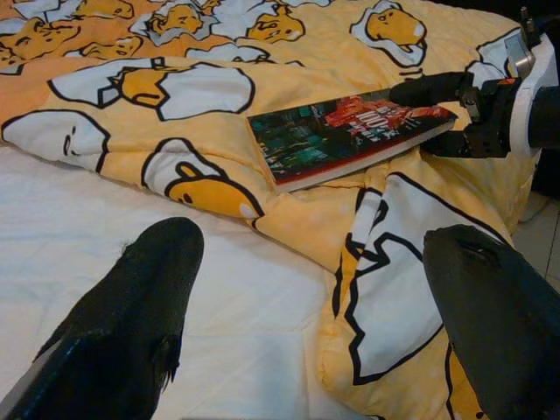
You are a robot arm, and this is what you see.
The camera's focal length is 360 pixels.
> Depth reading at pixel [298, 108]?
about 44 cm
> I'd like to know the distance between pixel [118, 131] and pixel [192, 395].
about 29 cm
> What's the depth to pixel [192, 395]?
about 26 cm
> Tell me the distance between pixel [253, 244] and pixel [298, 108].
about 19 cm
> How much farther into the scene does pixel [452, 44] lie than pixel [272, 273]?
about 27 cm
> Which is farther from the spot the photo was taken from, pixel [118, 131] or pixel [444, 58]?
pixel [444, 58]
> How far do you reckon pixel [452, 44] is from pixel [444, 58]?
about 6 cm
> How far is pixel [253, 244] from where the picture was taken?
about 34 cm
